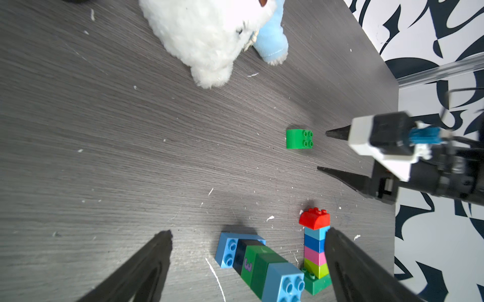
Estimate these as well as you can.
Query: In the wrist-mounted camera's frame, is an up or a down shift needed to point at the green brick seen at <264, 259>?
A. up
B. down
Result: B
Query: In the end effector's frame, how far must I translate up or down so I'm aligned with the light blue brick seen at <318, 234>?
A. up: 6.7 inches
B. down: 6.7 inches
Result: B
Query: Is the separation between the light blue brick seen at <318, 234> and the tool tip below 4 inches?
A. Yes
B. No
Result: B
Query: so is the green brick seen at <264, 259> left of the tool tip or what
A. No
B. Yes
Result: A
